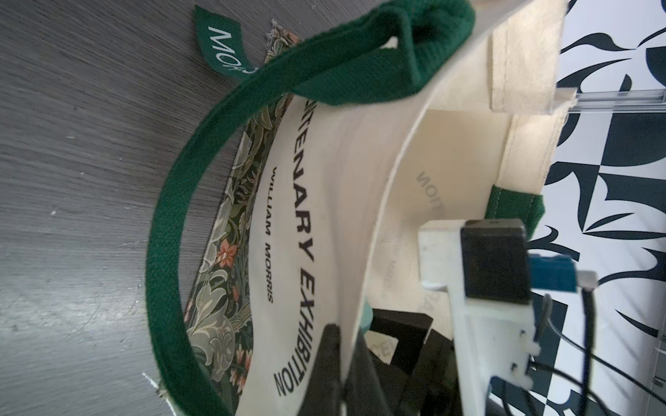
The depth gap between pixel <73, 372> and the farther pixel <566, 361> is 418 mm.
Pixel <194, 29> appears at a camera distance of 195 mm.
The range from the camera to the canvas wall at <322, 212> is 101 mm.
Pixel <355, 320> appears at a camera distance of 80 mm.
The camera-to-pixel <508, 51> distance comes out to 130 mm.
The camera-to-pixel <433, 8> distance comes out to 78 mm.
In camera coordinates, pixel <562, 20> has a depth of 112 mm.
